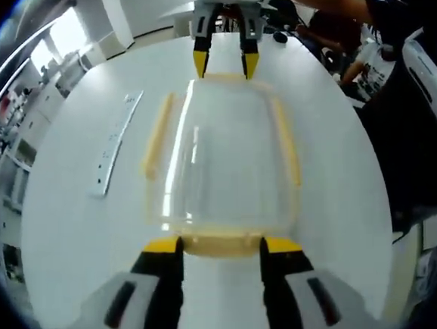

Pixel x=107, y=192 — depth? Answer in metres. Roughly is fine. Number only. 0.25
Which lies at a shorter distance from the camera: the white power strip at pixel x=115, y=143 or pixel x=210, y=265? pixel x=210, y=265
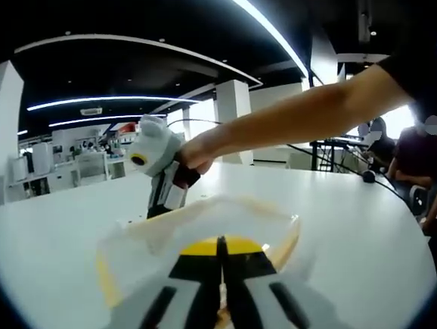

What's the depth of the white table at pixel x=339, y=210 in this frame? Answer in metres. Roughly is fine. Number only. 0.28
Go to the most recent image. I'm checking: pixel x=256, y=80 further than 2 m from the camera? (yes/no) Yes
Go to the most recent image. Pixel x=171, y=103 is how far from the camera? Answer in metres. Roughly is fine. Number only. 5.73
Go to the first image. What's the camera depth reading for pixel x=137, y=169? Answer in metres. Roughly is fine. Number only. 0.26
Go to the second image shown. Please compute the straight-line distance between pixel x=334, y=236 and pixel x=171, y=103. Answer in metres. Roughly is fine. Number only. 6.39
